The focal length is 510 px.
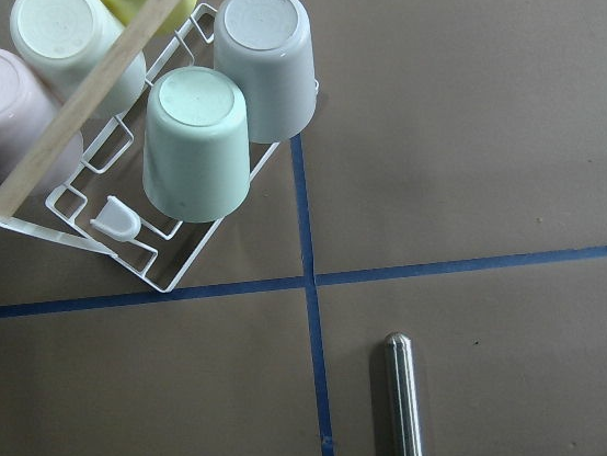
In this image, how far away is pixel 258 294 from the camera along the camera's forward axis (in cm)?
43.4

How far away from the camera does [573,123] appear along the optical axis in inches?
18.10

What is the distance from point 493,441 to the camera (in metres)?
0.421

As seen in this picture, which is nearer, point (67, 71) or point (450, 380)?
point (67, 71)

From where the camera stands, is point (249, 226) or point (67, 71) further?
point (249, 226)

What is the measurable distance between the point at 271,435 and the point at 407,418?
112 millimetres

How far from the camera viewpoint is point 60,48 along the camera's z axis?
0.304 m

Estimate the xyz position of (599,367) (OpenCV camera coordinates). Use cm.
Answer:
(25.1, 11.9, 43.0)

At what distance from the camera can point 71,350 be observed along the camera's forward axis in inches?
16.72

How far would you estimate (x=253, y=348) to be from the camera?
42.8 cm

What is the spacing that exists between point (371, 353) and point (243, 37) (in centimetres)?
26.9

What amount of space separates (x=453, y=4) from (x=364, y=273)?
0.259 metres

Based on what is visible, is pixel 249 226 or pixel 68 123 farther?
pixel 249 226

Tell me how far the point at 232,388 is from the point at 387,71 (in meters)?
0.309

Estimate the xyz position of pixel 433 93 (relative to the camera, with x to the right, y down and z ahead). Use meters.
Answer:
(0.116, -0.120, 0.461)

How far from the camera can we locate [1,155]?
0.314 metres

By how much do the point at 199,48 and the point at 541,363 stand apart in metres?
0.404

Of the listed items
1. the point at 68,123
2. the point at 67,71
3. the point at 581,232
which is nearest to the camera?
the point at 68,123

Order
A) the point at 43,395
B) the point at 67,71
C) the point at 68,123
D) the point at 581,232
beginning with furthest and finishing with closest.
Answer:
1. the point at 581,232
2. the point at 43,395
3. the point at 67,71
4. the point at 68,123

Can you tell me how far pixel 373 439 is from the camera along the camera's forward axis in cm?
41.9

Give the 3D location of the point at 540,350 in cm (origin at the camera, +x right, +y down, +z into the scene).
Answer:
(20.1, 10.4, 43.2)

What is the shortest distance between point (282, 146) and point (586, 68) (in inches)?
11.20

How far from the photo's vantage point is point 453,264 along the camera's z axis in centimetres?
44.1
